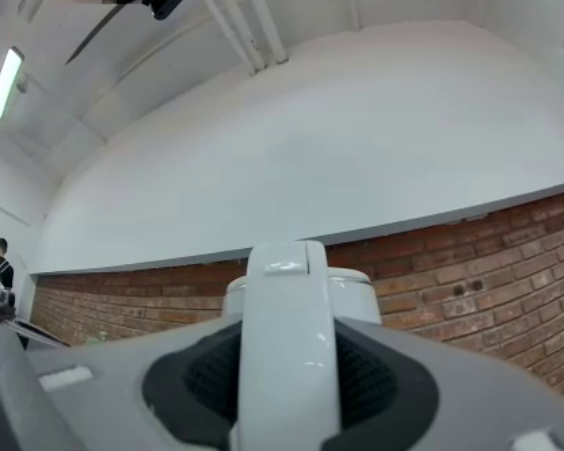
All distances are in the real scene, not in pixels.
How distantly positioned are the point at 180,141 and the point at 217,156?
43.6 cm

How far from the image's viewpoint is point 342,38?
1156 mm

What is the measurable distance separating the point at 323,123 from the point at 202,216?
63.7cm

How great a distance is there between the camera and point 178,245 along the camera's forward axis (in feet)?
2.642

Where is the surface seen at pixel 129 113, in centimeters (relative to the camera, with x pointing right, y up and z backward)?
(-164.8, 119.1, -175.9)

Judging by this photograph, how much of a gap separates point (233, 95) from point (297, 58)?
20.24 inches

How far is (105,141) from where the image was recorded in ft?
6.668

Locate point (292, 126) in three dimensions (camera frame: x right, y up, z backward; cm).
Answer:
(4.3, 44.4, -86.5)

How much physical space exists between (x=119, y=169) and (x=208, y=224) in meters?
1.295

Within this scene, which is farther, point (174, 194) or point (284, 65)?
point (284, 65)

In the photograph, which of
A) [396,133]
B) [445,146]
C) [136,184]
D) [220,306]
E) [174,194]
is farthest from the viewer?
[136,184]

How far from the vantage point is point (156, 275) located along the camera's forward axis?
3.170 feet

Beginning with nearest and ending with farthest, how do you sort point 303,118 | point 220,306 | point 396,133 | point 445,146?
point 445,146
point 396,133
point 220,306
point 303,118

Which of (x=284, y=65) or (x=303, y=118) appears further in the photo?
(x=284, y=65)

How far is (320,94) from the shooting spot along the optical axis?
0.909 metres

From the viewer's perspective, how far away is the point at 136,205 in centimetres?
107.2

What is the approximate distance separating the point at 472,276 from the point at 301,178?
2.192ft

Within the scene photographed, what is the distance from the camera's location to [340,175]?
0.668 metres

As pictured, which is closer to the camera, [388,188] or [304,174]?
[388,188]

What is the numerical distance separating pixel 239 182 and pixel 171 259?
42.8 centimetres

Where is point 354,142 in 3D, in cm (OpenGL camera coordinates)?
(26.9, 30.8, -70.7)

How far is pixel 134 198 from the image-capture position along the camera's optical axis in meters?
1.112

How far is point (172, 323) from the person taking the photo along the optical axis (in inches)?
32.31
